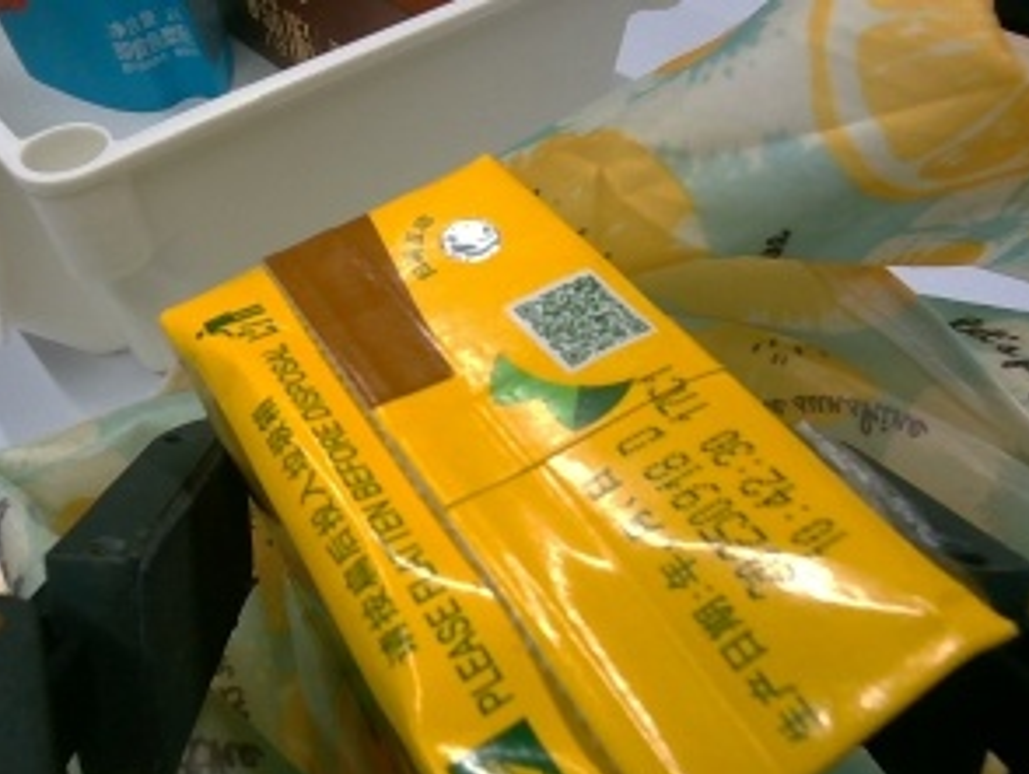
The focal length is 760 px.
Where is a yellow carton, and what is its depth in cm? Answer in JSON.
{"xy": [642, 618], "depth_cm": 6.0}
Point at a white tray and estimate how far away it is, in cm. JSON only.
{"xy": [89, 208], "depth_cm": 14.2}
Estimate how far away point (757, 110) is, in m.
0.10
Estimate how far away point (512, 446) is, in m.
0.07
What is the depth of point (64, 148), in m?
0.14
